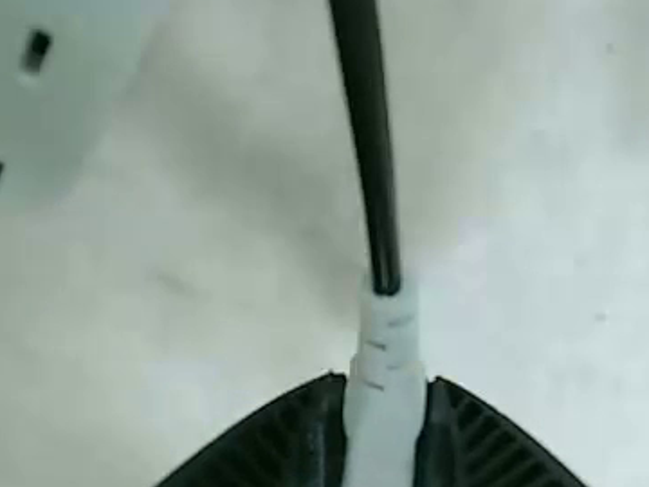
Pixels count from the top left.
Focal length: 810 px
> Is the white plug seen at 384,347 more than 30 centimetres from where the picture was taken?
A: No B: Yes
A
> How far from the camera would you say the point at 310,388 is?
A: 12 centimetres B: 8 centimetres C: 21 centimetres D: 34 centimetres
A
> Which one is farther, camera-wise: the point at 420,217 or the point at 150,273?
A: the point at 150,273 B: the point at 420,217
A
> So is the point at 417,18 further from the camera than 20 centimetres, would you say?
A: Yes B: No
B
